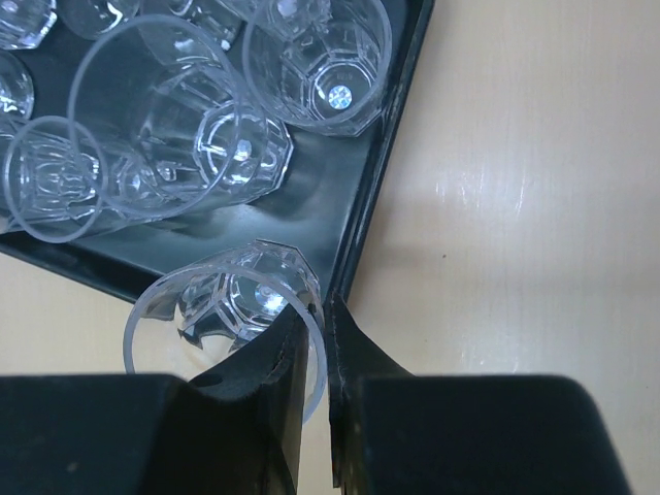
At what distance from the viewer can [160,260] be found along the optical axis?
274mm

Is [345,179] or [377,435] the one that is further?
[345,179]

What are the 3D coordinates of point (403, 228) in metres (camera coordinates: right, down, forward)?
(0.041, -0.013, 0.234)

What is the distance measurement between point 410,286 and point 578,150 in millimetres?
113

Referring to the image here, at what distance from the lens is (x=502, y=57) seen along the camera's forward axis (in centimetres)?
21.4

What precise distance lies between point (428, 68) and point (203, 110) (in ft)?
0.45

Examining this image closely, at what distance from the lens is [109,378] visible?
0.113ft

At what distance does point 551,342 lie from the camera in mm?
220

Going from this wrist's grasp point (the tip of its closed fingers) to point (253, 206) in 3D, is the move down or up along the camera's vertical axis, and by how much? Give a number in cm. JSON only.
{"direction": "up", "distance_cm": 4.7}

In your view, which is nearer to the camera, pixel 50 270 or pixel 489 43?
pixel 489 43

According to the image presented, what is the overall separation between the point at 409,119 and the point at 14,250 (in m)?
0.27

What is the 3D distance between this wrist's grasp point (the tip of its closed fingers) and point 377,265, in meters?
0.10

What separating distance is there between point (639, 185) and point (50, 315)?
15.30 inches

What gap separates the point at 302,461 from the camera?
0.09 m

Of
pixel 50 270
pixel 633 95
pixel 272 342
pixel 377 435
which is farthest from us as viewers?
pixel 50 270

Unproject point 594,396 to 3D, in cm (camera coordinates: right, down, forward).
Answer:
(14.1, 7.9, 21.7)

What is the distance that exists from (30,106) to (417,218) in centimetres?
28.2

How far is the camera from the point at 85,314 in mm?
294

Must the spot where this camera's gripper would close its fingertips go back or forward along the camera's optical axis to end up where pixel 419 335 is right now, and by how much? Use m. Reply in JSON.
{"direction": "forward", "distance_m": 0.088}

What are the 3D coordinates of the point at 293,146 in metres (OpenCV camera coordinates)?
(-0.023, -0.062, 0.246)

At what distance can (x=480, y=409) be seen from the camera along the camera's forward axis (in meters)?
0.03

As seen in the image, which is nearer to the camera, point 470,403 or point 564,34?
point 470,403

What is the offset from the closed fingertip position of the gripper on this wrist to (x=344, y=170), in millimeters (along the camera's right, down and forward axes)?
(13, -66, 90)

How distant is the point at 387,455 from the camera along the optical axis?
0.099 feet

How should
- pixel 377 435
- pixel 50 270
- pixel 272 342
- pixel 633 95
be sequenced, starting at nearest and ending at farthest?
pixel 377 435
pixel 272 342
pixel 633 95
pixel 50 270

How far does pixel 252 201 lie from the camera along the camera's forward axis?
0.26 meters
